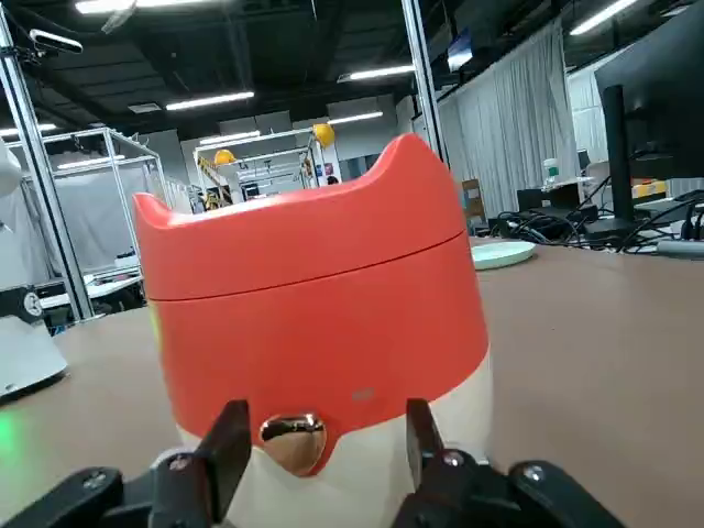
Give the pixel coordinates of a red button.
Can't see any red button.
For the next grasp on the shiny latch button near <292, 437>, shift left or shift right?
Left.
